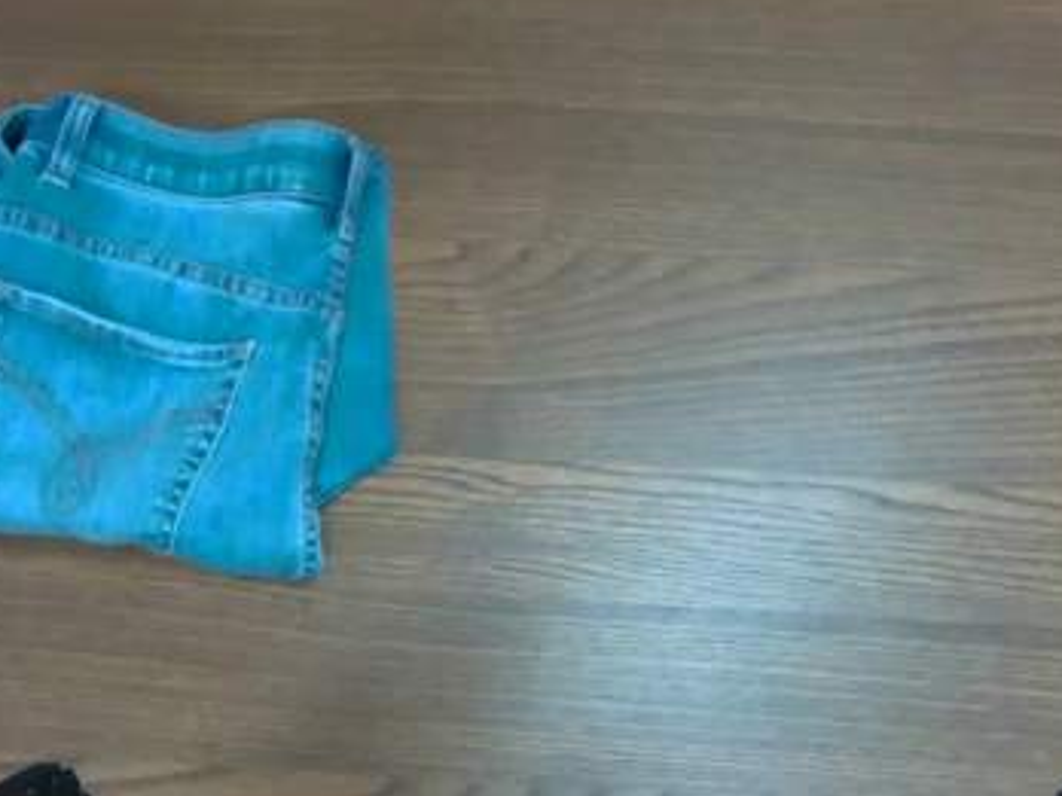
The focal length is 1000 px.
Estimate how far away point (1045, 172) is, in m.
0.57
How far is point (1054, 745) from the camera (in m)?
0.50
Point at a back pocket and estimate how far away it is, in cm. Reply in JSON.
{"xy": [93, 398], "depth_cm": 48.0}
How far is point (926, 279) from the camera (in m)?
0.55
